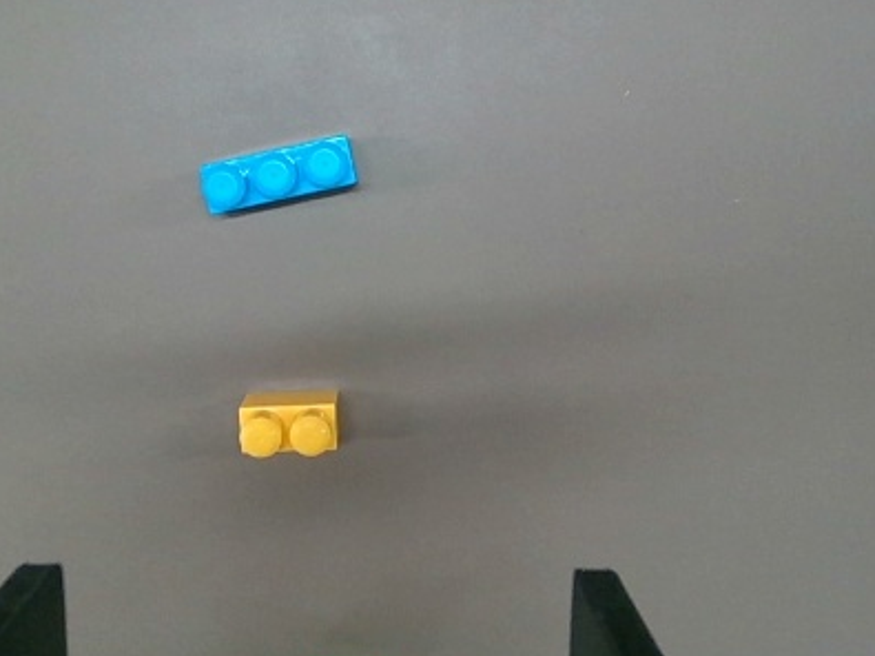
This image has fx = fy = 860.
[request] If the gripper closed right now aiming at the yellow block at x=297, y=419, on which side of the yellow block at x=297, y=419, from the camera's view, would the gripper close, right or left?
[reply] right
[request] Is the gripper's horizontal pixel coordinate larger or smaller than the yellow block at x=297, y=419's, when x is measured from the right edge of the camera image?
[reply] smaller
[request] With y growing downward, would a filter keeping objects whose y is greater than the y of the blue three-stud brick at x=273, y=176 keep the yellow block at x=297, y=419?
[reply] yes
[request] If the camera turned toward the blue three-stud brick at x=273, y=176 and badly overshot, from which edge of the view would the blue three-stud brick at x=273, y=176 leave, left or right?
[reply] right
